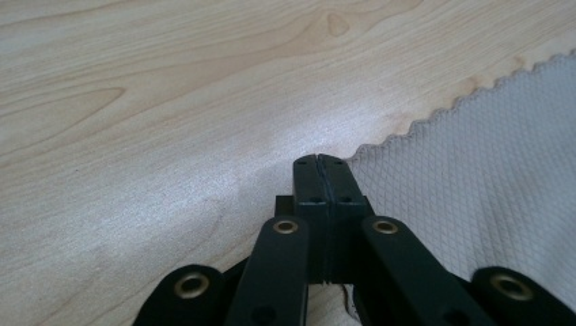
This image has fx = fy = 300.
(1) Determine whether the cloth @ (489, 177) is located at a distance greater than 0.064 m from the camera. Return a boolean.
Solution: True
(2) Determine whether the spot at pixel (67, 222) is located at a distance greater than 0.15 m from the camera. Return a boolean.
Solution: False
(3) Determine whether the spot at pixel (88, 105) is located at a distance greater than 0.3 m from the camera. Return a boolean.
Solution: False
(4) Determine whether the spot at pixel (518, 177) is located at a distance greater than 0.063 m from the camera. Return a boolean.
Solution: True
